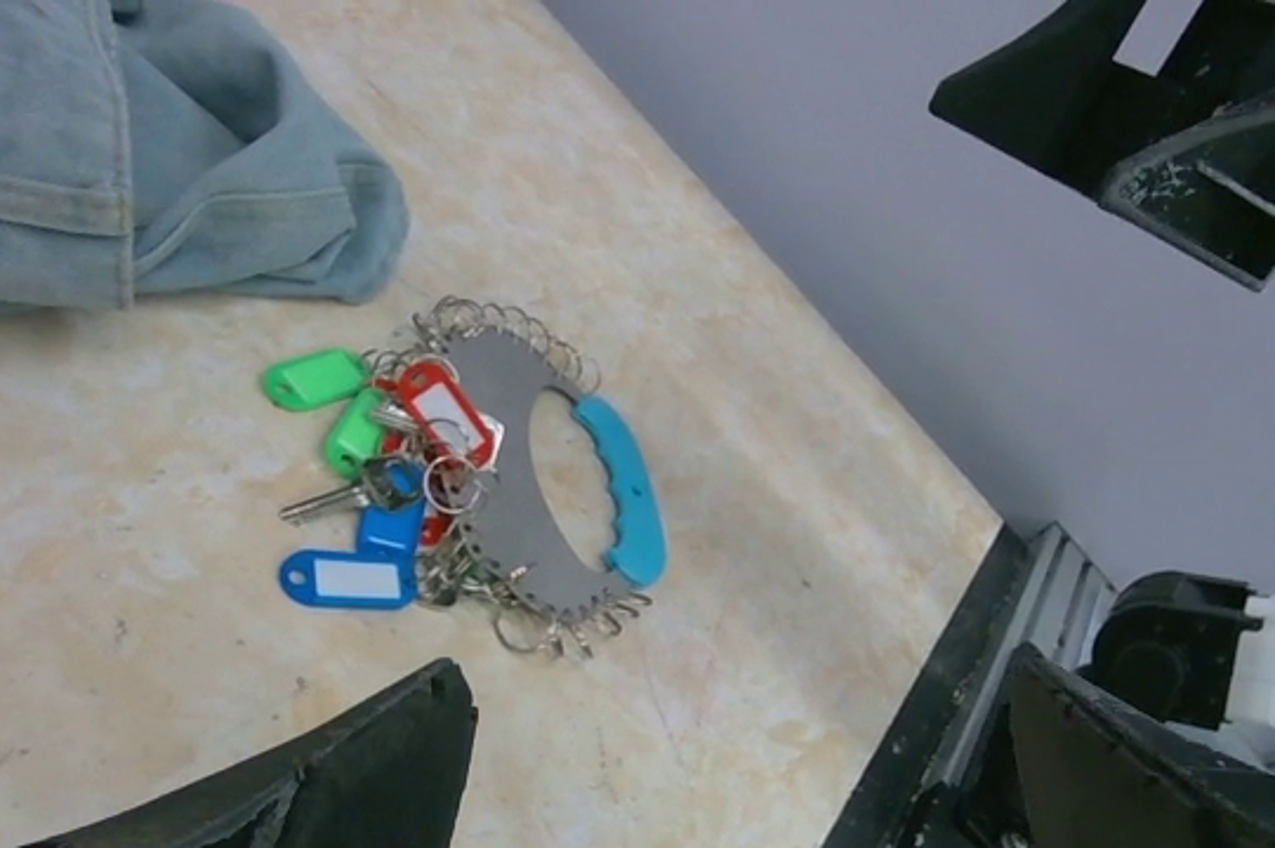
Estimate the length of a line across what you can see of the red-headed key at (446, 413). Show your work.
Real span ≈ 5.0 cm
Edge pixels: (410, 364), (484, 465)
Span in the image = √((484 − 410)² + (465 − 364)²) = 125 px
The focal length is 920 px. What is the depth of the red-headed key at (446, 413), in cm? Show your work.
Depth = focal length × real span / span in the image = 920 × 5.0 / 125 = 36.8 cm
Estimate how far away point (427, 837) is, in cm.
12.8
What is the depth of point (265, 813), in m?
0.087
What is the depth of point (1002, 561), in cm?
74.0
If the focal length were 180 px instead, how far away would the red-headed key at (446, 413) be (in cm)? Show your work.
Depth = focal length × real span / span in the image = 180 × 5.0 / 125 = 7.2 cm
